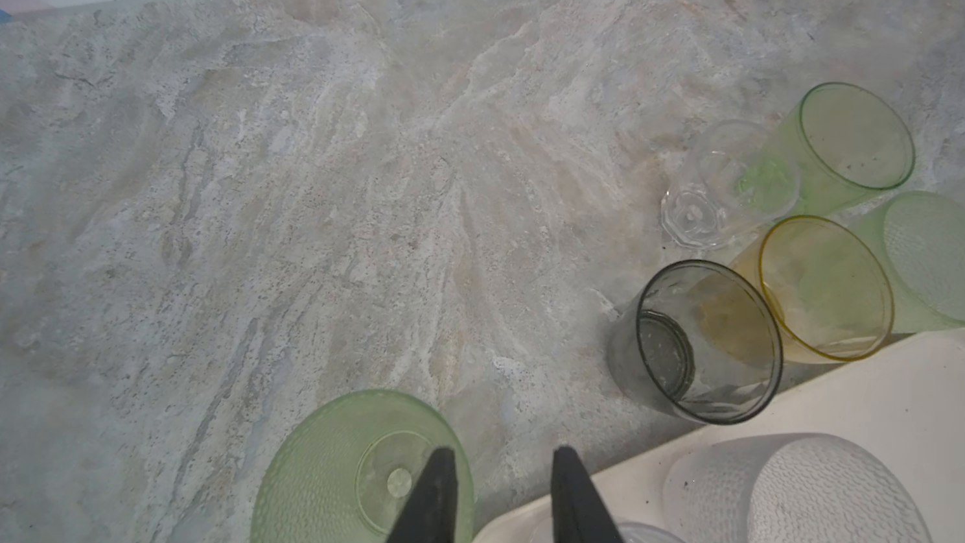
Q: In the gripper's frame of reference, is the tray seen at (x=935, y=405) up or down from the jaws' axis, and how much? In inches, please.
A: 6 inches down.
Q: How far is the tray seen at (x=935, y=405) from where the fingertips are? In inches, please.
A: Approximately 14 inches.
